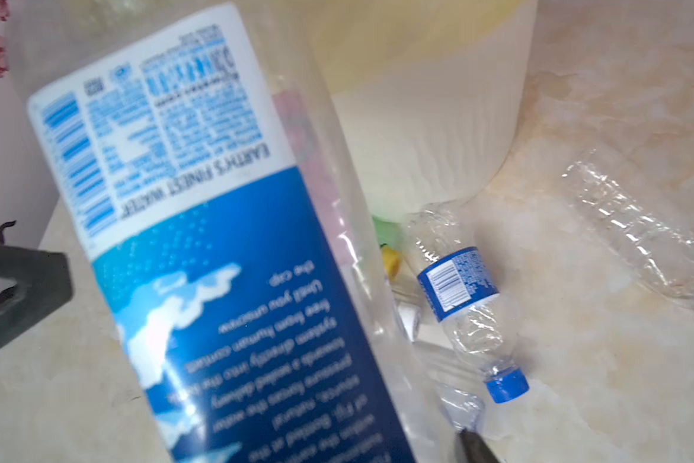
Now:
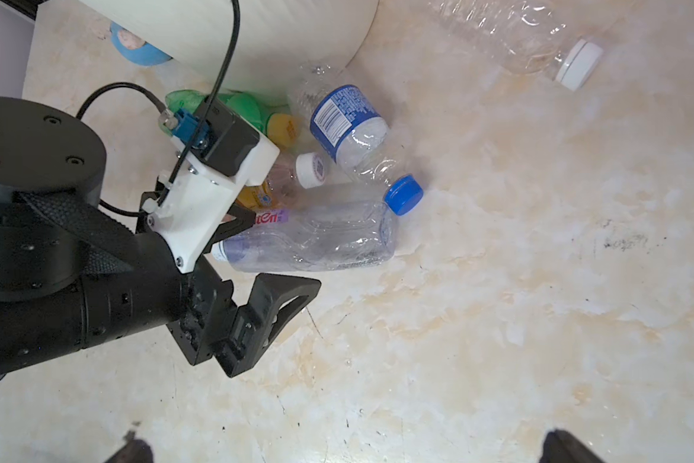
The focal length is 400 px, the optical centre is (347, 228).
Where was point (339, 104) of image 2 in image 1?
[460, 269]
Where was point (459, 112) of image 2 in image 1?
[577, 305]
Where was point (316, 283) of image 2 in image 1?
out of view
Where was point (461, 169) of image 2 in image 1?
[570, 368]
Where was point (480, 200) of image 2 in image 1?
[586, 412]
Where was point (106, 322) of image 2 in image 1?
moved
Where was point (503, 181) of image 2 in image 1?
[616, 400]
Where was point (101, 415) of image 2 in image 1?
out of view
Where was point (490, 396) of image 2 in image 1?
out of view
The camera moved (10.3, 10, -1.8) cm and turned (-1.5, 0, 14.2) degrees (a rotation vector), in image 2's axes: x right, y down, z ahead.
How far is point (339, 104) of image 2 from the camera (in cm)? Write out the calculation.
In image 1: (460, 269)
Lens distortion: small, but non-square pixels can throw off triangulation
Estimated depth ≈ 34.4 cm
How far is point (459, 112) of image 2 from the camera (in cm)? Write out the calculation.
In image 1: (577, 305)
Lens distortion: small, but non-square pixels can throw off triangulation
Estimated depth ≈ 35.7 cm
